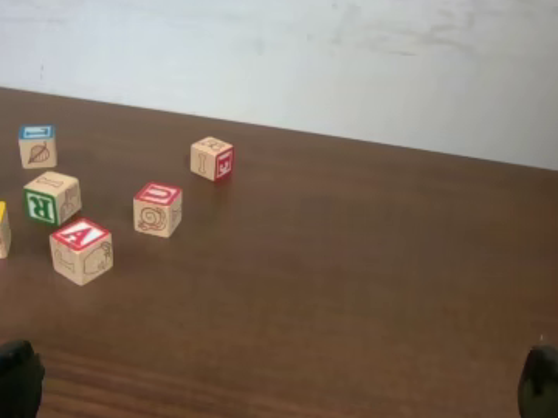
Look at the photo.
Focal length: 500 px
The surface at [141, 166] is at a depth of 50cm.
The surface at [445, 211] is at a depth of 50cm.
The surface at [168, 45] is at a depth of 59cm.
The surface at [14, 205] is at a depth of 42cm.
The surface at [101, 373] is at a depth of 29cm.
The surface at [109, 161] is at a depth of 51cm.
